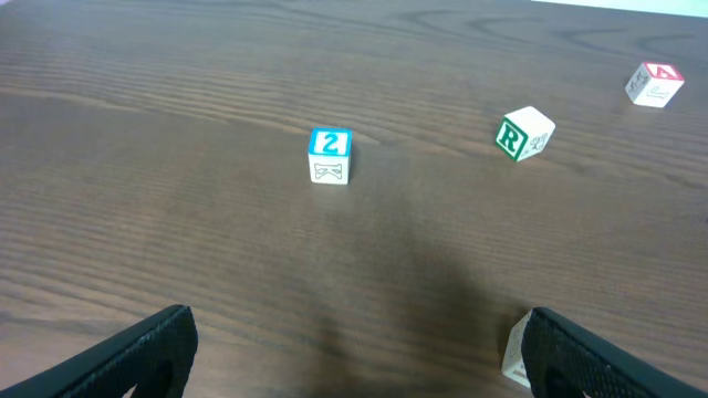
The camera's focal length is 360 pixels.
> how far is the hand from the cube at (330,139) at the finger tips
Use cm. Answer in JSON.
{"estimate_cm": 18.7}
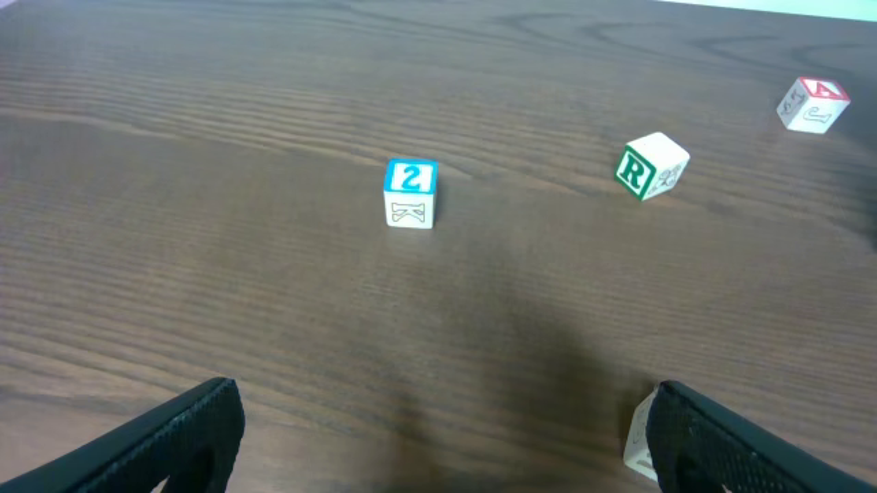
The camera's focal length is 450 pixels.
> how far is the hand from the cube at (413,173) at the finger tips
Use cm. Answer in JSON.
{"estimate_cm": 18.7}
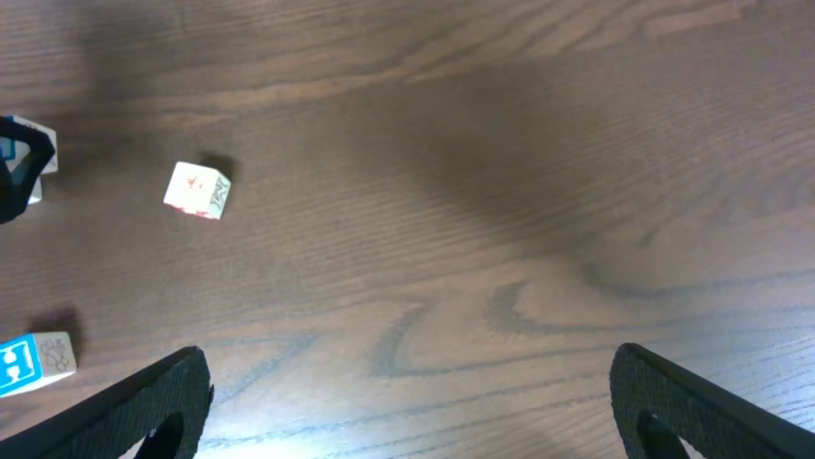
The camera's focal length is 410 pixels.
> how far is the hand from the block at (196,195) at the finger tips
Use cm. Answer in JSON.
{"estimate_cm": 24.2}
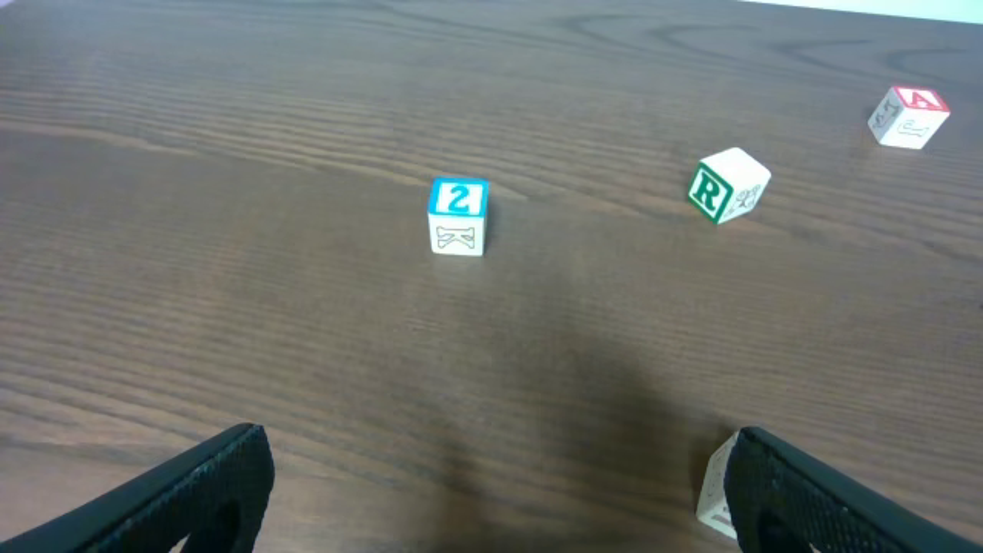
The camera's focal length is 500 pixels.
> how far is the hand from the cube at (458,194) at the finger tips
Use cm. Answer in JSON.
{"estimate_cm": 18.6}
